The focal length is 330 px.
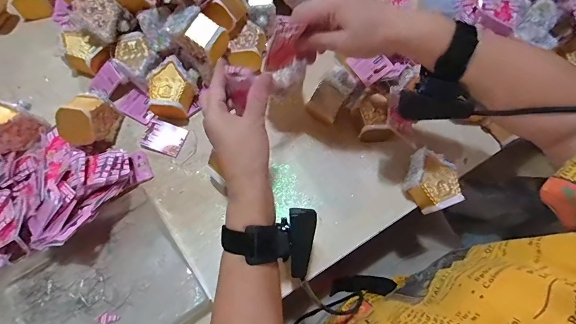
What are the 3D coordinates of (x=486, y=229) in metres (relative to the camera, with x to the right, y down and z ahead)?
(0.705, 0.242, 1.168)

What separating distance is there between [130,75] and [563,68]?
1.750 feet

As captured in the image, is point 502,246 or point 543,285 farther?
point 502,246

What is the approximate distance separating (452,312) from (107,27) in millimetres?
557

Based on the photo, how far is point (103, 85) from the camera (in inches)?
20.02

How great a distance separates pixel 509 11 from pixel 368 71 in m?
0.252

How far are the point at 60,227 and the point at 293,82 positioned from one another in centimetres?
32.8

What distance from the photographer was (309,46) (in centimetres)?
36.3

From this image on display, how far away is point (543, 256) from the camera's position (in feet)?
0.964

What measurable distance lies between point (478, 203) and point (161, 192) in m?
1.154

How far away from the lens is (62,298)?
40.8 centimetres

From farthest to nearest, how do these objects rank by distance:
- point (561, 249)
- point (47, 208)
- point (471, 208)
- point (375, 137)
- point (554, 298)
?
point (471, 208)
point (375, 137)
point (47, 208)
point (561, 249)
point (554, 298)

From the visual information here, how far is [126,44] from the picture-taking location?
506 mm

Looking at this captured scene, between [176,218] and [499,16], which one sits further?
[499,16]

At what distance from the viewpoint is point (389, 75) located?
45.8 cm

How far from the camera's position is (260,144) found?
12.85 inches

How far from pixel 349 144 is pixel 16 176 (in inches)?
18.09

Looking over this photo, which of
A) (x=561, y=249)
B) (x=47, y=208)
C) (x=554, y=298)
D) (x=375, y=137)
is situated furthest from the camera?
(x=375, y=137)

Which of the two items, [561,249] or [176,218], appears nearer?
[561,249]

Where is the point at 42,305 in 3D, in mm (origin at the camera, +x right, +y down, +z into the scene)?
(-302, 177, 405)

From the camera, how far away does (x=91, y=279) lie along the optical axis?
1.368 ft

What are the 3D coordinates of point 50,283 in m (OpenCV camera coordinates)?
(-0.300, 0.153, 0.415)

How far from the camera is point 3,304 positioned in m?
0.398
